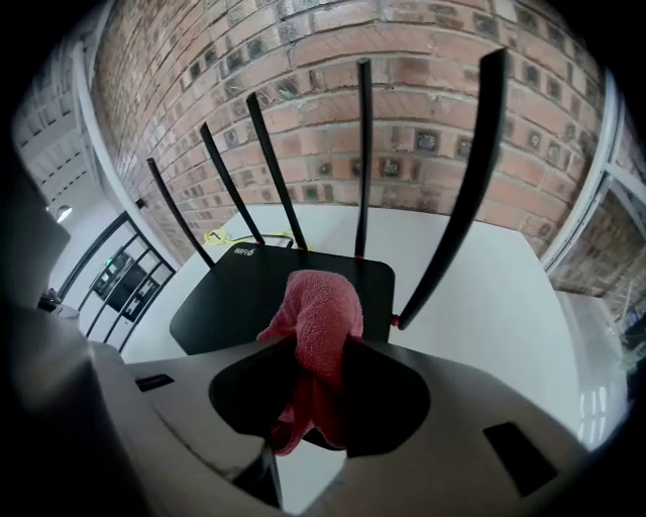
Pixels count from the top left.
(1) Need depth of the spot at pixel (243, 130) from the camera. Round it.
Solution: Close to 29 cm.
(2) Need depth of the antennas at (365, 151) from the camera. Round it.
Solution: Close to 11 cm.
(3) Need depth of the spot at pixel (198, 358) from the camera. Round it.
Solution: Close to 5 cm.
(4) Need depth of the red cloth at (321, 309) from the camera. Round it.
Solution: Close to 9 cm.
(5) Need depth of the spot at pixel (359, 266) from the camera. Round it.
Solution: Close to 17 cm.
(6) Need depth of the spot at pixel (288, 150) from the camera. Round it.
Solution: Close to 31 cm.
